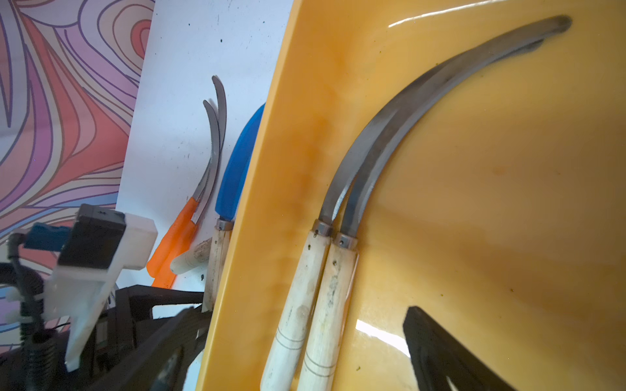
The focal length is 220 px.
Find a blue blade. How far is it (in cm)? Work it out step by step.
Location: (231, 188)
Opposite edges: (222, 219), (251, 117)
Apparent size = √((251 − 222)² + (219 − 117)²) = 106 px
Physical size ≈ 10.9 cm
Distance = focal length × physical size / apparent size = 220 × 10.9 / 106 = 22.6 cm
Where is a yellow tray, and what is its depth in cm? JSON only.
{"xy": [492, 242], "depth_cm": 12.1}
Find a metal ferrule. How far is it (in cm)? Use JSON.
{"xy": [346, 242], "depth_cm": 14.9}
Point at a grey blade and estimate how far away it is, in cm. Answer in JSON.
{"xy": [520, 41], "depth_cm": 11.4}
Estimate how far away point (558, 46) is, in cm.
11.2
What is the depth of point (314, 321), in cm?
15.1
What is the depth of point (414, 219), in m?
0.14
